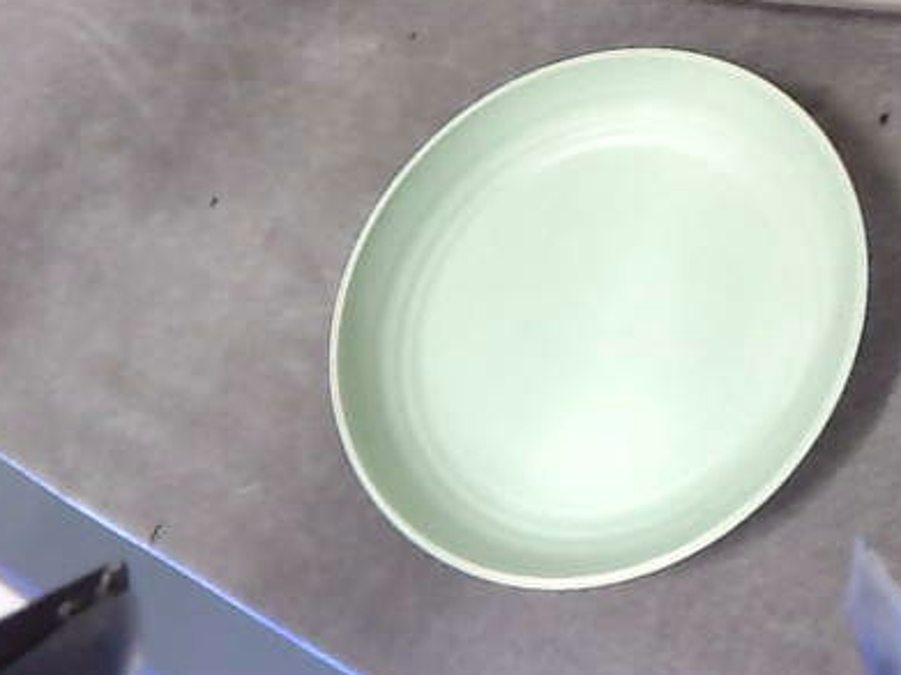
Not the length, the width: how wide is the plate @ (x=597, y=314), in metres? 0.199 m
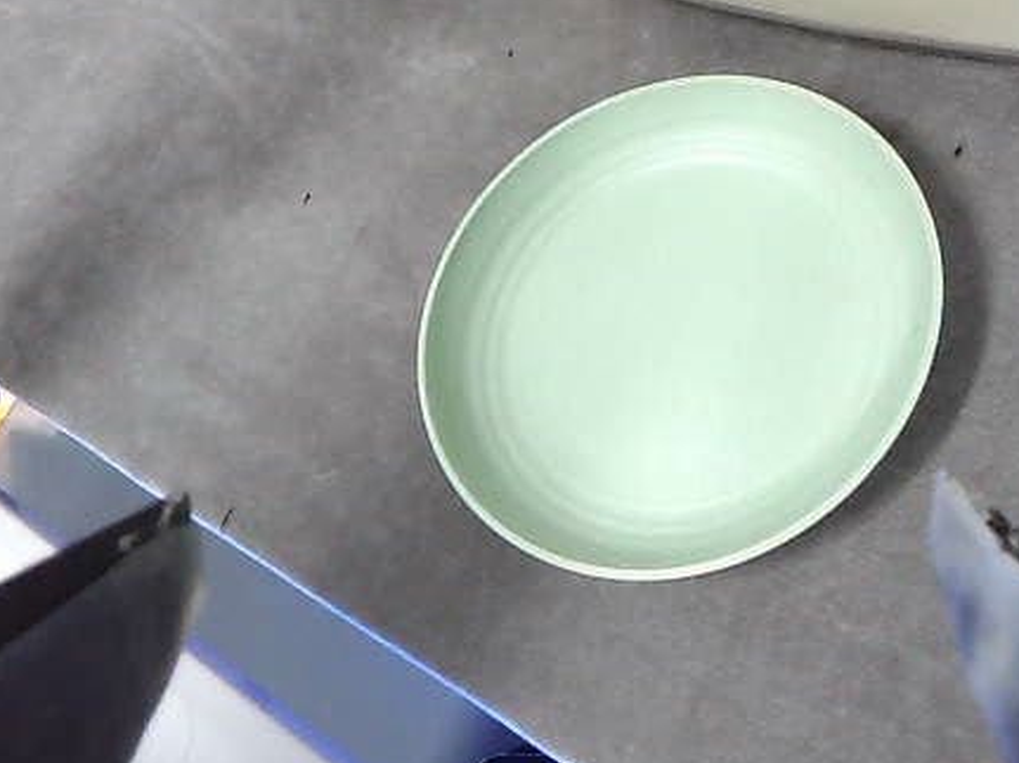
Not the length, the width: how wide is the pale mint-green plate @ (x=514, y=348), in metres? 0.199 m
